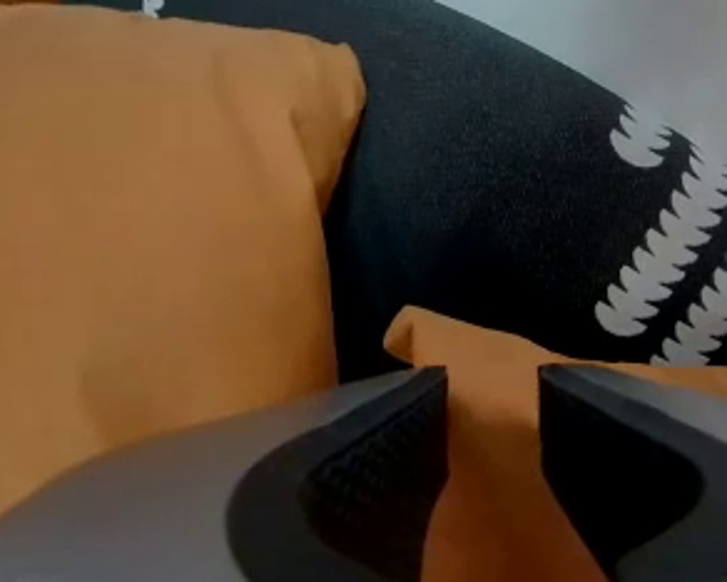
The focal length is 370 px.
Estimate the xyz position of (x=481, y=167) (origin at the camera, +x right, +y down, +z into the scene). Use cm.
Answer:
(8.5, -9.0, 25.9)

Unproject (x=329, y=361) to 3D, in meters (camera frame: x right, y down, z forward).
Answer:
(-0.017, 0.036, 0.203)

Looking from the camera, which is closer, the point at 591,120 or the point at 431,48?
the point at 591,120

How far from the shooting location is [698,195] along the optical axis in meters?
0.196

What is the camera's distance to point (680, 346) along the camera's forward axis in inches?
9.05

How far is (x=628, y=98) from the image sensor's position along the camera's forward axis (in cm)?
22.5

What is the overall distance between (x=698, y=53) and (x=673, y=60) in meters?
0.022

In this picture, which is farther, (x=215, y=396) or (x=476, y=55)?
(x=476, y=55)

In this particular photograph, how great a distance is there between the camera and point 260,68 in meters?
0.198

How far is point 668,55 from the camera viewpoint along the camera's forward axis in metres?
0.188

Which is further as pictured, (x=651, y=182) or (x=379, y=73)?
(x=379, y=73)

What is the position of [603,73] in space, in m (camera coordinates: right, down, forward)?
(0.187, -0.173, 0.225)

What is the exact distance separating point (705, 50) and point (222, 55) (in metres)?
0.348

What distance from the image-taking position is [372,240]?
316 millimetres

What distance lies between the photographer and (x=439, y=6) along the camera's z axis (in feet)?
0.841

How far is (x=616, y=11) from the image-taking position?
0.192 metres

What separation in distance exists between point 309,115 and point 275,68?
1.38 inches

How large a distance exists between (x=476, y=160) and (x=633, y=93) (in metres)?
0.149

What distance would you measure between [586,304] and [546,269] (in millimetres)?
42

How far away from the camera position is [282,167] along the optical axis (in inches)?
7.48

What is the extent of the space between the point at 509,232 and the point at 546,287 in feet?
0.169
